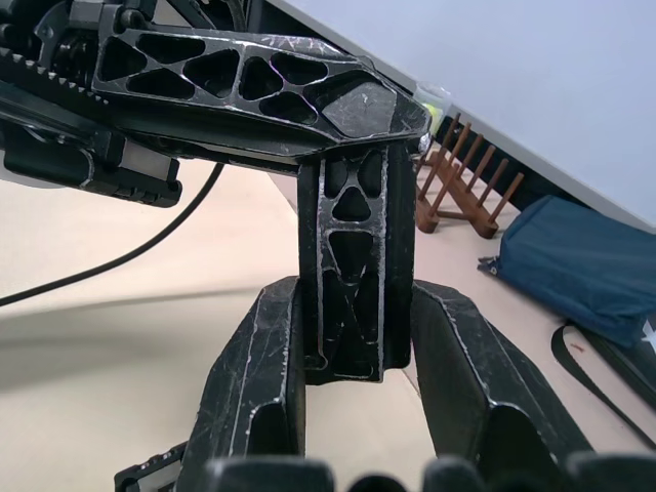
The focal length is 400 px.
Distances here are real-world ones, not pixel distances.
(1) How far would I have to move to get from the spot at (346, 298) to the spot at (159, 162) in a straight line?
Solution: about 8.0 centimeters
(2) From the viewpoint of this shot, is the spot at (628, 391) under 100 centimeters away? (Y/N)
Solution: Y
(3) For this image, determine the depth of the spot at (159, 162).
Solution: about 12.8 centimeters
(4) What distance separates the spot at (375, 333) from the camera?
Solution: about 9.2 centimeters
